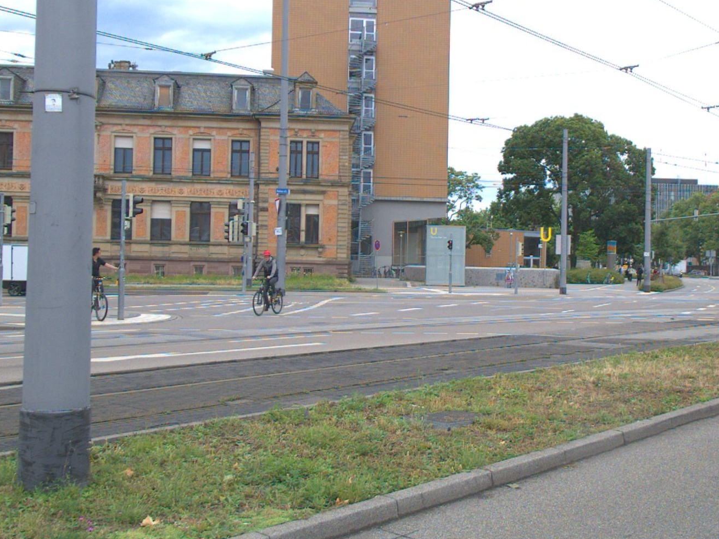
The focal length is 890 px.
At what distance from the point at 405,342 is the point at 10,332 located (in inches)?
340

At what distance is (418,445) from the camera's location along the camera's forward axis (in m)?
6.62

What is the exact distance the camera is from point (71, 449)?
517cm

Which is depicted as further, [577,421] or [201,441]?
[577,421]

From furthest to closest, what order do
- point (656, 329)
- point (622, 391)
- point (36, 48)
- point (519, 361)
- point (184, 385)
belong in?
point (656, 329)
point (519, 361)
point (184, 385)
point (622, 391)
point (36, 48)

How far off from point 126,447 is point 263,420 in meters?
1.79

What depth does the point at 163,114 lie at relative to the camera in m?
59.9

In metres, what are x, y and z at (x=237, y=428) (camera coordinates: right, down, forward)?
(-0.99, 1.23, 7.25)

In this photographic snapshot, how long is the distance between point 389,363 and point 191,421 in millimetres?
5660

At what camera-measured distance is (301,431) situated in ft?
22.9

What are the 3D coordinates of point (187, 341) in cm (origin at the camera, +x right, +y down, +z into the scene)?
(-320, 128, 1661)

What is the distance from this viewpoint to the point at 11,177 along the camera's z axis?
59.4 m

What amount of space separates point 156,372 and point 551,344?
26.9 ft

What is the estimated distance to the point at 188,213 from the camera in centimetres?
6043

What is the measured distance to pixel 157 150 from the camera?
6047 cm

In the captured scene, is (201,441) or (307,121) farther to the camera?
(307,121)

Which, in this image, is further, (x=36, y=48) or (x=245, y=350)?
(x=245, y=350)

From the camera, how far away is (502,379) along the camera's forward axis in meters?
10.5

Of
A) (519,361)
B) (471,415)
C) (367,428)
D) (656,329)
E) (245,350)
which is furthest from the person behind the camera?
(656,329)

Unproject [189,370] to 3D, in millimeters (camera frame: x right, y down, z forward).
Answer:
(-2216, 1258, 11630)

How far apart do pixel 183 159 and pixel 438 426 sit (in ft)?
181

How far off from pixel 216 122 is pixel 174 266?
9.78 metres

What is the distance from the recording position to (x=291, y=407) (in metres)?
8.04
